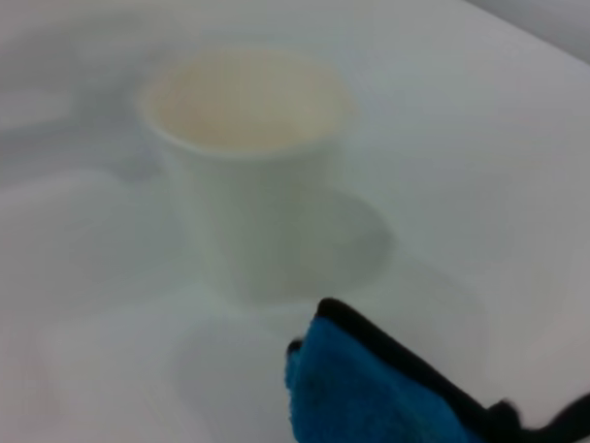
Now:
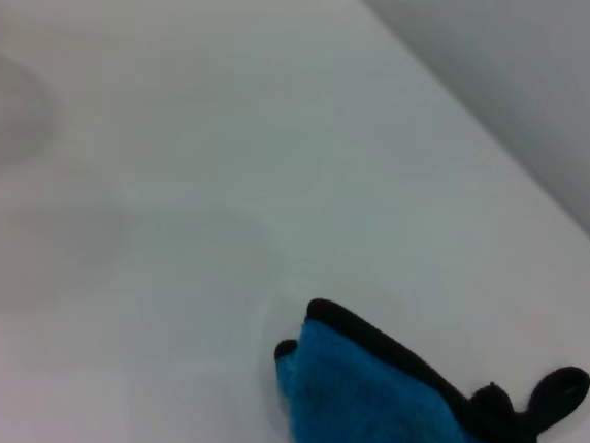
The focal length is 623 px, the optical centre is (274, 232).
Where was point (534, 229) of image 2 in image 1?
out of view
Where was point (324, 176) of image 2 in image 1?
out of view
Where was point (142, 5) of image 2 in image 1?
[427, 134]
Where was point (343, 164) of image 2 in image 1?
out of view
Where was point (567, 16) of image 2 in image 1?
out of view
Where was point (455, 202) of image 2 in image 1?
out of view
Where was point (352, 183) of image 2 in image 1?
out of view
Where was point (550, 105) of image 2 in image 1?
out of view
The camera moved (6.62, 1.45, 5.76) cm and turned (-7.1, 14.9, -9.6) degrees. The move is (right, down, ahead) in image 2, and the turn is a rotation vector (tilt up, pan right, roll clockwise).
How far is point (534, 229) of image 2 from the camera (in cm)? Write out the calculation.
Same point in image 1: out of view, so can't triangulate
Estimated depth ≈ 28.8 cm
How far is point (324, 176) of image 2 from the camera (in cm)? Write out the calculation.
Same point in image 1: out of view, so can't triangulate
Estimated depth ≈ 26.1 cm
